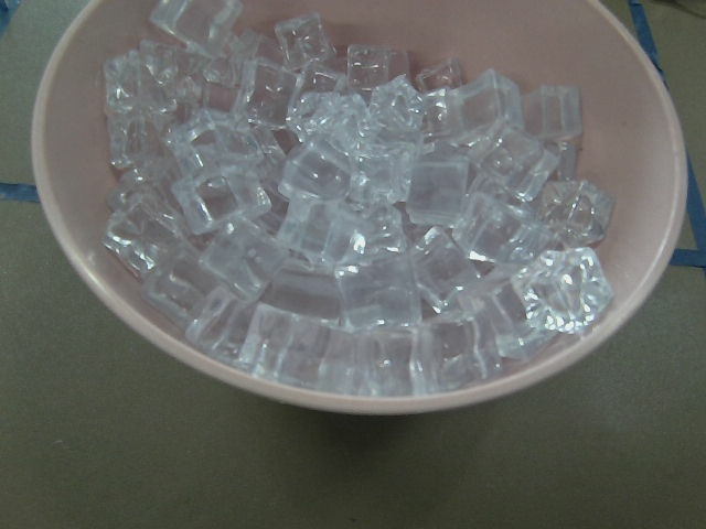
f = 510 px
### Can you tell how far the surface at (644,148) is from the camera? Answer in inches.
7.0 inches

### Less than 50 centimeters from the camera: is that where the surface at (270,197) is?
Yes

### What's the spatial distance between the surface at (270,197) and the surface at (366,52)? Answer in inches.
3.4 inches

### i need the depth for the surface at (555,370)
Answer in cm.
13.3 centimeters

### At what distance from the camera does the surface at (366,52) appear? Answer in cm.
23.1 centimeters

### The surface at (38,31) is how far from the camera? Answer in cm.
30.2 centimeters

